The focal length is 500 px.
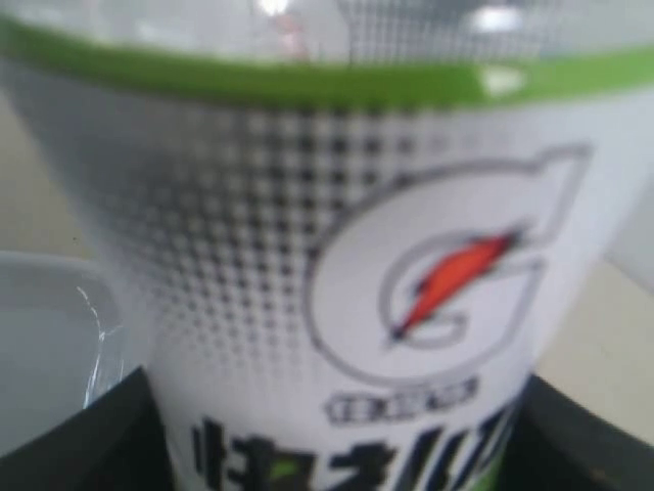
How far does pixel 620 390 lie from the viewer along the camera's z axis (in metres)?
0.246

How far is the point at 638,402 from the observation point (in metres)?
0.243

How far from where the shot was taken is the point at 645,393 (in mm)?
250

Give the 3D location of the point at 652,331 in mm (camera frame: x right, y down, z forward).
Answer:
(188, 60, 292)

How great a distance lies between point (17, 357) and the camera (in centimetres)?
16.8

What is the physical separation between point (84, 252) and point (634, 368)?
271 mm

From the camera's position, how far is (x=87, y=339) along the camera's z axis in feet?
0.586

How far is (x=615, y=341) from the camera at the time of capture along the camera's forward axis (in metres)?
0.275

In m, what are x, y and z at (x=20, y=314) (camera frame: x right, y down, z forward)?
(-0.108, 0.031, 0.180)

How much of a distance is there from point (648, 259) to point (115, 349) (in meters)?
0.316

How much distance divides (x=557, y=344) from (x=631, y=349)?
0.157 feet

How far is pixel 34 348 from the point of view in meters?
0.172

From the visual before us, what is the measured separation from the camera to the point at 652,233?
320 millimetres

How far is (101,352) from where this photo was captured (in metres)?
0.174

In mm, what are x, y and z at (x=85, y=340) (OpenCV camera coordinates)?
(-84, 40, 178)
